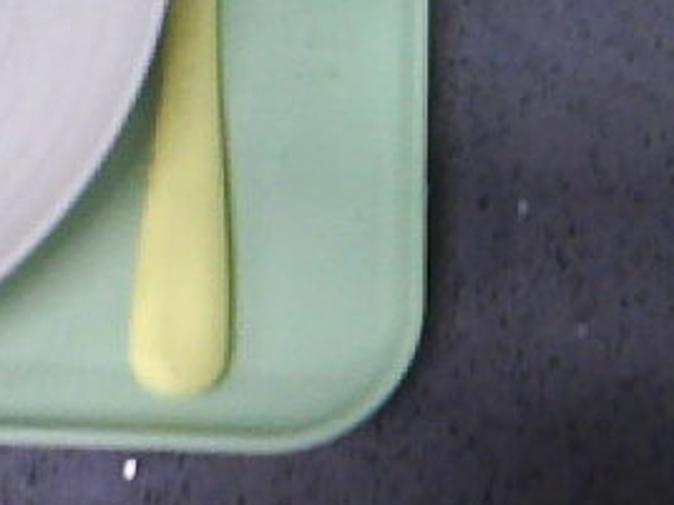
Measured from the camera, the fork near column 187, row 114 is 28 centimetres away.
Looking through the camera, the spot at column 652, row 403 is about 28 centimetres away.
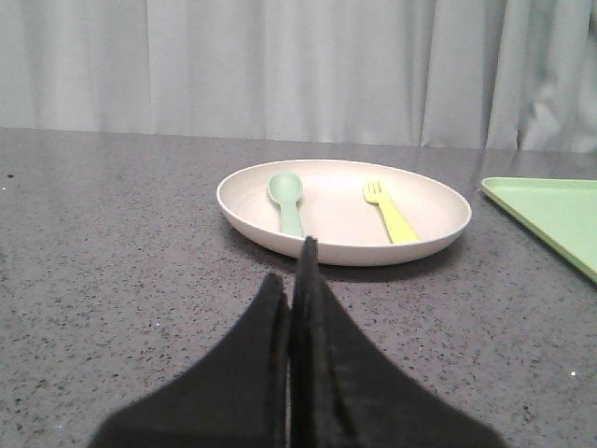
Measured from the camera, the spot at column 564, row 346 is 27 centimetres away.
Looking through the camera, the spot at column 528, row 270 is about 36 centimetres away.
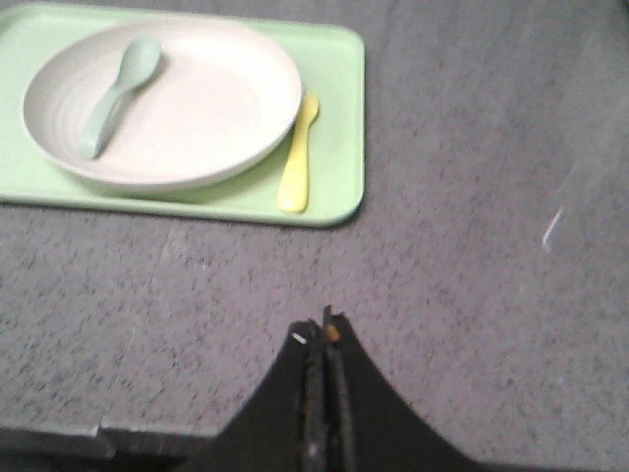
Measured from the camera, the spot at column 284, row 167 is 40 centimetres away.
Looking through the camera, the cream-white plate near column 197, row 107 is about 45 centimetres away.
